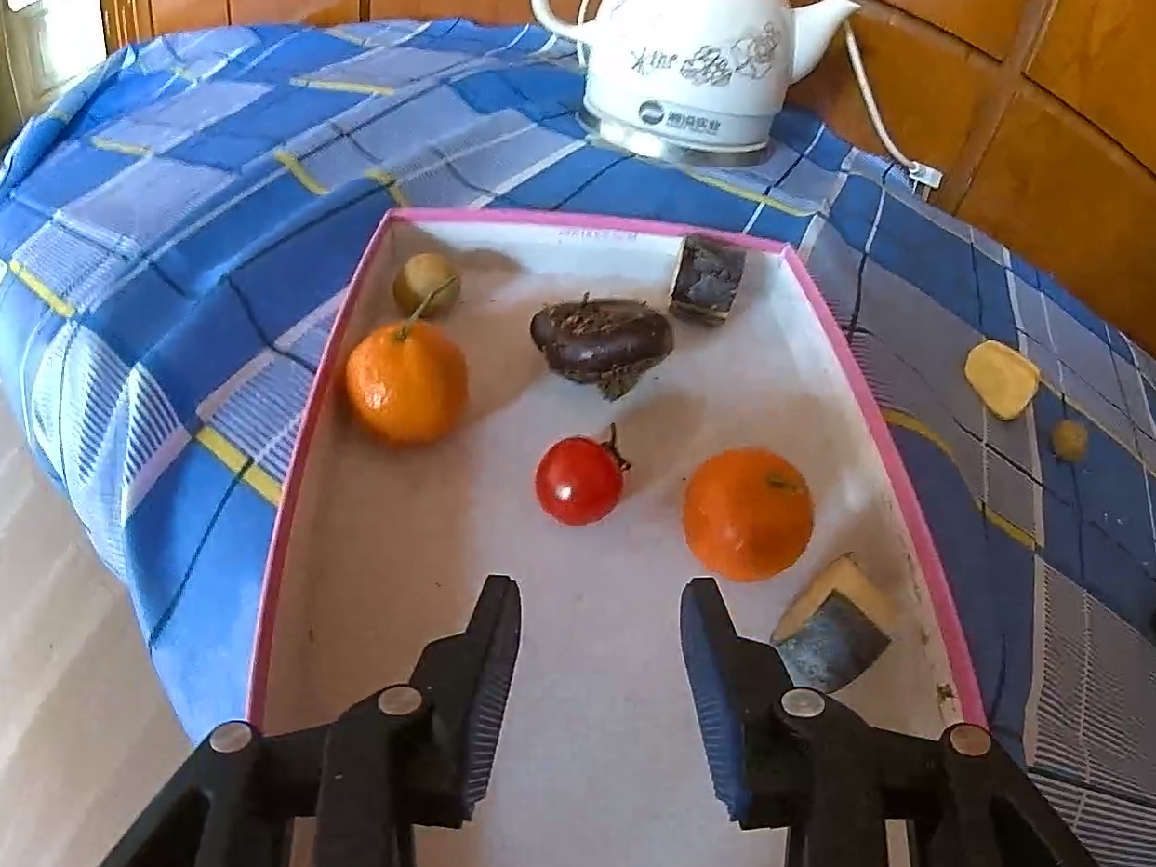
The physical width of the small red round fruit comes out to 2.8 cm.
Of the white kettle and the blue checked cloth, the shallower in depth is the blue checked cloth.
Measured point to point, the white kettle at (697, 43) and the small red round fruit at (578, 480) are 30.5 cm apart.
